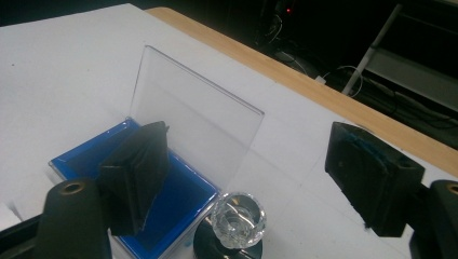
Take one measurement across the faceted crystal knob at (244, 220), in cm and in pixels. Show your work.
Physical size ~ 3.3 cm
Endpoints: (211, 220), (265, 220)
Size in the image = 265 - 211 = 54 px
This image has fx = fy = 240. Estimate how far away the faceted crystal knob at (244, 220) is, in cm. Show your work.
Distance = focal length * physical size / size in the image = 240 * 3.3 / 54 = 14.7 cm
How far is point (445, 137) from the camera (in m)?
1.553
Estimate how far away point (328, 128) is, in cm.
32.1
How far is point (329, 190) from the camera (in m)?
0.250
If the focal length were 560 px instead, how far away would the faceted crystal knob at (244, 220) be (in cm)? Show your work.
Distance = focal length * physical size / size in the image = 560 * 3.3 / 54 = 34.2 cm
